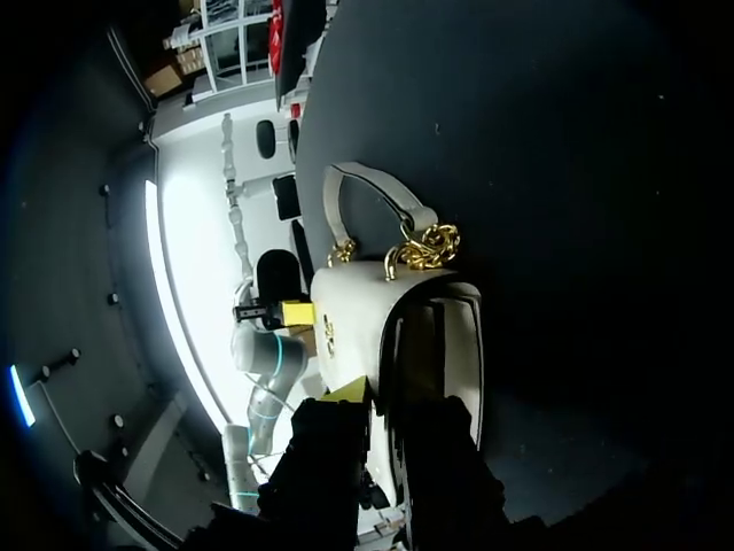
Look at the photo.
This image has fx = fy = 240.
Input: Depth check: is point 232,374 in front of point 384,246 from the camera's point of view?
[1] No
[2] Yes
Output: [1]
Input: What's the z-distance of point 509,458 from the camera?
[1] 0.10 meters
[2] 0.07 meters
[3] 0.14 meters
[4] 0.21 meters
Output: [1]
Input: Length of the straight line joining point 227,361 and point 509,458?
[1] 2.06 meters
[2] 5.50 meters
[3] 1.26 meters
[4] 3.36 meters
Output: [4]
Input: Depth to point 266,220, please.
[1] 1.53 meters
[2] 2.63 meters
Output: [2]
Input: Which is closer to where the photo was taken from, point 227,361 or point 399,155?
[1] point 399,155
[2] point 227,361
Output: [1]
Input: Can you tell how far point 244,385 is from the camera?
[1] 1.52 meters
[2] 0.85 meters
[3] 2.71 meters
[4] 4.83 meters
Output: [3]
